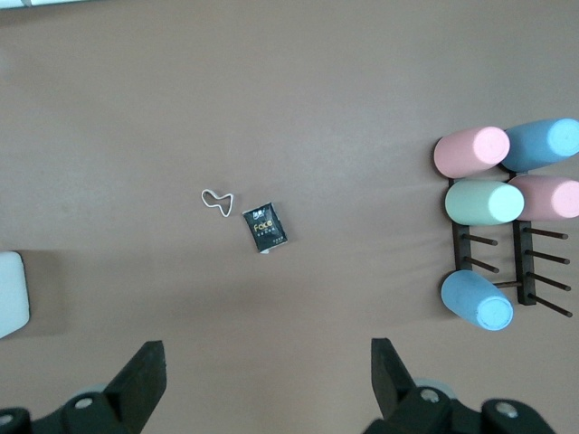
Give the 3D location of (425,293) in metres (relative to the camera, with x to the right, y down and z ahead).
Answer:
(0.240, 0.135, 0.626)

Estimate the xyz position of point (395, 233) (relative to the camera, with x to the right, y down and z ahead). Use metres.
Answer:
(0.183, 0.027, 0.617)

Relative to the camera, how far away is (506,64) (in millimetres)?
587

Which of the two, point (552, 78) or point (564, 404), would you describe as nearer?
point (552, 78)

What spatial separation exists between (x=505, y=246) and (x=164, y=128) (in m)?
0.63

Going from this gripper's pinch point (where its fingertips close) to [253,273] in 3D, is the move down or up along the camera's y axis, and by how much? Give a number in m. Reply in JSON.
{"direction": "down", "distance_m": 0.039}

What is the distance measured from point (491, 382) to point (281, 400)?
388 mm

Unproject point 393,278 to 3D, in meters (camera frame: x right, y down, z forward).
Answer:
(0.182, 0.108, 0.624)

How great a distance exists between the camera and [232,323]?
2.088 feet

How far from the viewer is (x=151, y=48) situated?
1.960 feet

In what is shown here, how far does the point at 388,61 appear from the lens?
0.59 meters

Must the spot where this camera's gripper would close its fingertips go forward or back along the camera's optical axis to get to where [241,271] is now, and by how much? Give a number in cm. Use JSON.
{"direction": "forward", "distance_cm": 46.4}

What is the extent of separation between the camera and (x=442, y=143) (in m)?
0.57

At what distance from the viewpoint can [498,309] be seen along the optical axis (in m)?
0.50

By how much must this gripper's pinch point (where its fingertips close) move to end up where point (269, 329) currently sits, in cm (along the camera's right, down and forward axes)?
(-3.0, 14.3, 47.2)

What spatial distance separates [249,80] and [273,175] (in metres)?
0.17

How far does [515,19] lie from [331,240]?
1.584 ft

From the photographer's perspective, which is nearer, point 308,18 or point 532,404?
point 308,18

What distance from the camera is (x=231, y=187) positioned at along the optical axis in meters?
0.61

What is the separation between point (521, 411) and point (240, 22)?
0.65 metres

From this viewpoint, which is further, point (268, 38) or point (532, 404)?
point (532, 404)

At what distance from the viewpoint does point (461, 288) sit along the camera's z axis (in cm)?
55.9

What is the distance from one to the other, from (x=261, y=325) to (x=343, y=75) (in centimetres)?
46.4

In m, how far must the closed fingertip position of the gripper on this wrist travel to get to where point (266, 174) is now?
0.47

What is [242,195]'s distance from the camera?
61.5cm
